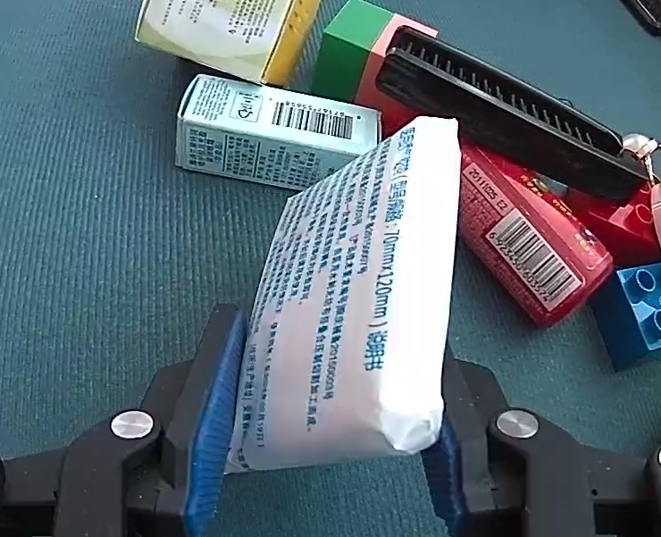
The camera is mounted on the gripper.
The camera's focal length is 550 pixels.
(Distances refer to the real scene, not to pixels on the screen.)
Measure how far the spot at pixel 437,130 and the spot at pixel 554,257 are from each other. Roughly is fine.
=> 7 cm.
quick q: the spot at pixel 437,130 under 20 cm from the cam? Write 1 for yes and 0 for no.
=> 1
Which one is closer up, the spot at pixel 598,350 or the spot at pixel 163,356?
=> The spot at pixel 163,356.
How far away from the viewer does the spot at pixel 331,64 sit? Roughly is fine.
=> 20 cm.
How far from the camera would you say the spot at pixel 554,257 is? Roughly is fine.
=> 16 cm.
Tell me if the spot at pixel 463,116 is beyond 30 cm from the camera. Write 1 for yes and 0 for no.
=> 0
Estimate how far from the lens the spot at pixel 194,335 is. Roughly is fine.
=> 15 cm.
